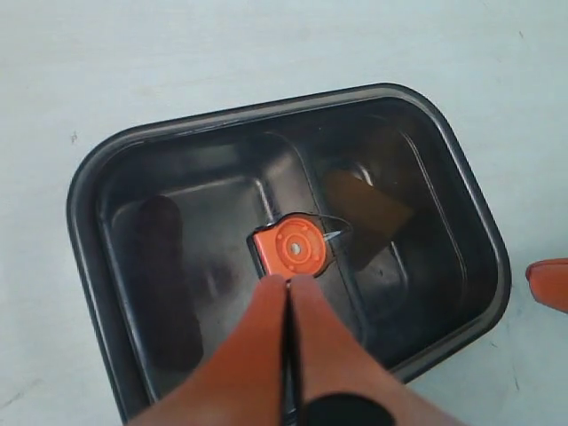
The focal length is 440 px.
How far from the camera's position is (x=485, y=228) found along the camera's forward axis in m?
0.26

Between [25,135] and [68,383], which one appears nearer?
[68,383]

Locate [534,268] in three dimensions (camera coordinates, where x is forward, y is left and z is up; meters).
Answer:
(0.348, -0.198, -0.059)

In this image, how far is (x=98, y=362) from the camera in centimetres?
22.7

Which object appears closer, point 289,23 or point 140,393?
point 140,393

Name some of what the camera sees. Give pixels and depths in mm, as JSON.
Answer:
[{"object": "cheese", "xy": [368, 208], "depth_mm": 287}, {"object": "orange valve", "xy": [295, 249], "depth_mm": 213}]

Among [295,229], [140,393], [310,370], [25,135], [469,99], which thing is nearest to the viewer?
[310,370]

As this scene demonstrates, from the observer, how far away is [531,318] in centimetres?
35.4

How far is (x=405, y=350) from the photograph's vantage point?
0.23 metres

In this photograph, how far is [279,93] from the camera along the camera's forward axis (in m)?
0.33

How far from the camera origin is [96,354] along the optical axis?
0.23 m

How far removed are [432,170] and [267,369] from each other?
0.23 meters

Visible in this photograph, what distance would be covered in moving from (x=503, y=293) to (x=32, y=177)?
26.7 cm

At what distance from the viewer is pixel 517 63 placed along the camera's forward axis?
45.8 cm

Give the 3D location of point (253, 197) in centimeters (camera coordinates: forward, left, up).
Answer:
(29.1, 2.0, -0.3)

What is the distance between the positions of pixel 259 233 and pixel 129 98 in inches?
5.45

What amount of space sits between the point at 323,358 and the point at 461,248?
8.60 inches

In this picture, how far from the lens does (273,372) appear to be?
0.239 ft
